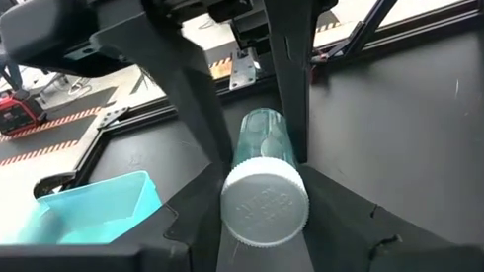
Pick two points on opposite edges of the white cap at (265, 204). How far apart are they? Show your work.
Real size ≈ 2.6 cm
Edges: (265, 157), (265, 246)
Apparent size = 246 - 157 = 89 px
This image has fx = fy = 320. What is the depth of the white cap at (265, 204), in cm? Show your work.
Depth = focal length × real size / apparent size = 320 × 2.6 / 89 = 9.3 cm
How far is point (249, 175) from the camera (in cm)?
8.9
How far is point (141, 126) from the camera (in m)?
0.630
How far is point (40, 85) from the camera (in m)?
3.631
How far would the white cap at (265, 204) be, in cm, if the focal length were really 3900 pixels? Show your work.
Depth = focal length × real size / apparent size = 3900 × 2.6 / 89 = 113.9 cm
